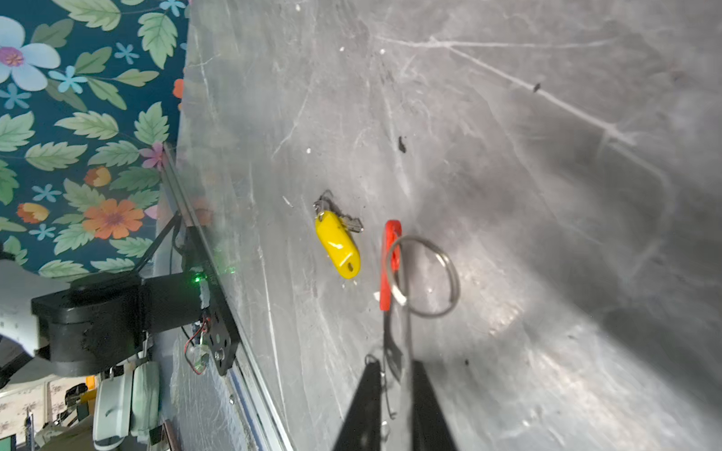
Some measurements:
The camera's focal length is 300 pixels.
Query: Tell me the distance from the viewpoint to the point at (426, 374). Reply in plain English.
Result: The distance between the lens and the point at (426, 374) is 167 millimeters.
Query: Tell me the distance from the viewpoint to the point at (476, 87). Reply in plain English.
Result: The distance between the lens and the point at (476, 87) is 129 millimeters.
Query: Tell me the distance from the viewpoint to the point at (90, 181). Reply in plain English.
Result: The distance between the lens and the point at (90, 181) is 583 millimeters.
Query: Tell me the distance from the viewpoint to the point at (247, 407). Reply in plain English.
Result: The distance between the lens and the point at (247, 407) is 365 millimeters.
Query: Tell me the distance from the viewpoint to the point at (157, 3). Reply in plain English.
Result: The distance between the lens and the point at (157, 3) is 480 millimeters.
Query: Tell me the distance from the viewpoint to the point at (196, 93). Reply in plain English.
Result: The distance between the lens and the point at (196, 93) is 443 millimeters.
